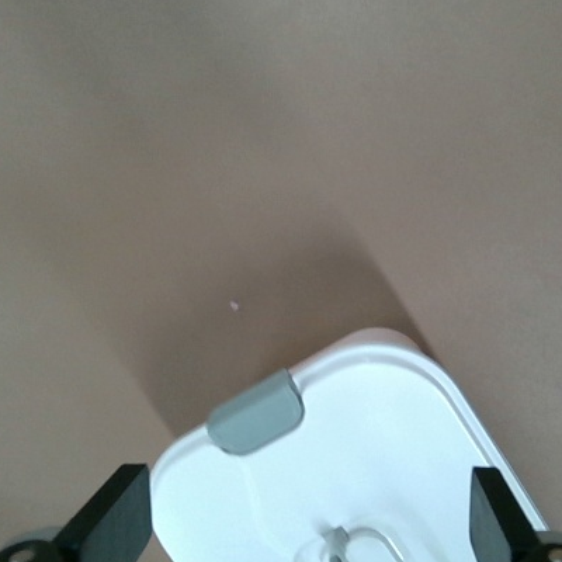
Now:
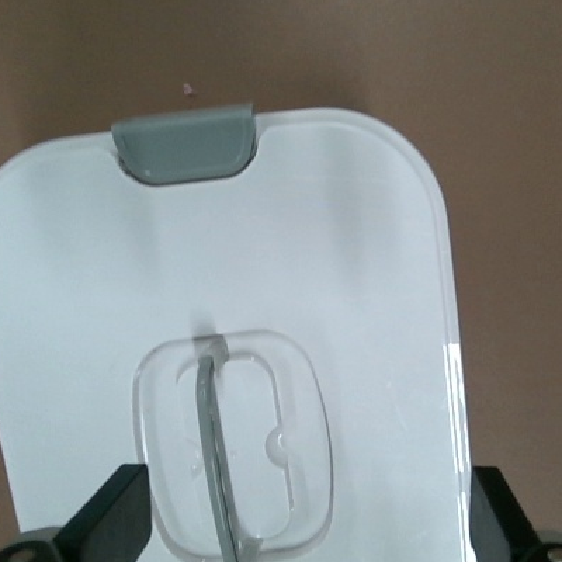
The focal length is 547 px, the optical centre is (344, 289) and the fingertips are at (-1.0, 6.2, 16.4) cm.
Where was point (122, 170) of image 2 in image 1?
[225, 452]
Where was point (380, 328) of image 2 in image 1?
[444, 484]
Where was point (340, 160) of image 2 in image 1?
[365, 389]
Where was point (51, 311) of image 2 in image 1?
[223, 553]
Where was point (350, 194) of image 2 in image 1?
[382, 408]
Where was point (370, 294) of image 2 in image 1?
[426, 466]
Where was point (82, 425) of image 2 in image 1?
out of view
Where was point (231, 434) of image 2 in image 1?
out of view
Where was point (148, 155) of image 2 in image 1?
[236, 438]
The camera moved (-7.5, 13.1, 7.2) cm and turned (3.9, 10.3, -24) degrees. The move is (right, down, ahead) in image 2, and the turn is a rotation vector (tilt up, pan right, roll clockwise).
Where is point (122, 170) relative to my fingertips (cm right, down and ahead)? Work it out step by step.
In image 1: (225, 452)
Lens distortion: small
Without the rotation = (225, 452) rotated by (-3.9, -10.3, 24) degrees = (45, 415)
Shift in y = 415 - 170 = 245 px
Pixels from centre = 415 - 289 = 126 px
Depth = (focal length × move down - pixels from centre × move ahead) / shift = (547 × 13.1 - 126 × 7.2) / 245 = (7165.7 - 907.2) / 245 = 6258.5 / 245 = 25.5 cm
Right of the camera = (x - centre x) × depth / focal length = (122 - 344) × 25.5 / 547 = -10.3 cm
Down from the camera = (y - centre y) × depth / focal length = (170 - 289) × 25.5 / 547 = -5.5 cm
Offset = (right, down, depth) - fingertips = (-10.3, -5.5, 25.5) - (-1.0, 6.2, 16.4) = (-9.3, -11.7, 9.1) cm
Is that point where the fingertips would close? no
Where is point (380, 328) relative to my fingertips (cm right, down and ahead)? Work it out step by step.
In image 1: (444, 484)
Lens distortion: small
Without the rotation = (444, 484) rotated by (-3.9, -10.3, 24) degrees = (251, 530)
Shift in y = 530 - 328 = 202 px
Pixels from centre = 530 - 289 = 241 px
Depth = (focal length × move down - pixels from centre × move ahead) / shift = (547 × 13.1 - 241 × 7.2) / 202 = (7165.7 - 1735.2) / 202 = 5430.5 / 202 = 26.9 cm
Right of the camera = (x - centre x) × depth / focal length = (380 - 344) × 26.9 / 547 = 1.8 cm
Down from the camera = (y - centre y) × depth / focal length = (328 - 289) × 26.9 / 547 = 1.9 cm
Offset = (right, down, depth) - fingertips = (1.8, 1.9, 26.9) - (-1.0, 6.2, 16.4) = (2.8, -4.3, 10.5) cm
Is that point where the fingertips would close? no
